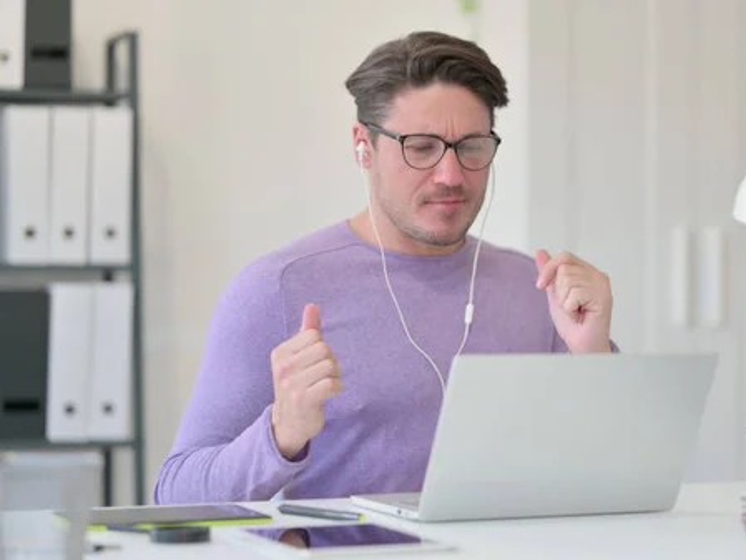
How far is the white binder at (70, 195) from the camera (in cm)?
594.3
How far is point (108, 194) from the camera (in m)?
5.965
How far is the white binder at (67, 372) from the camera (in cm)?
593.7
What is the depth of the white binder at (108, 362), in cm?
596.5
